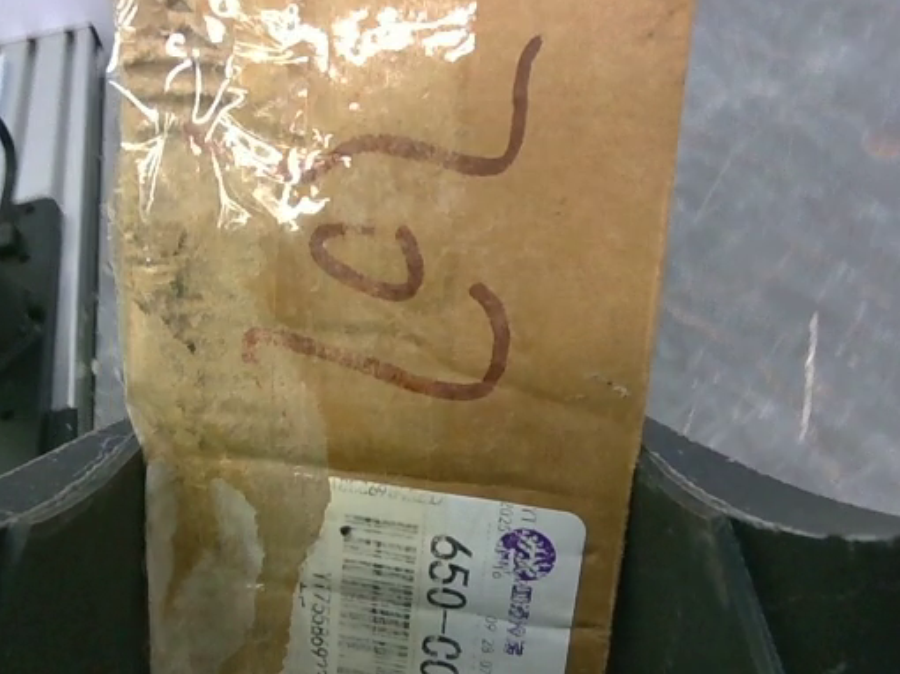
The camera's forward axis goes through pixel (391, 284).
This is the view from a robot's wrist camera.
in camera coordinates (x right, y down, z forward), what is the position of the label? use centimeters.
0.6, 4.0, 8.8
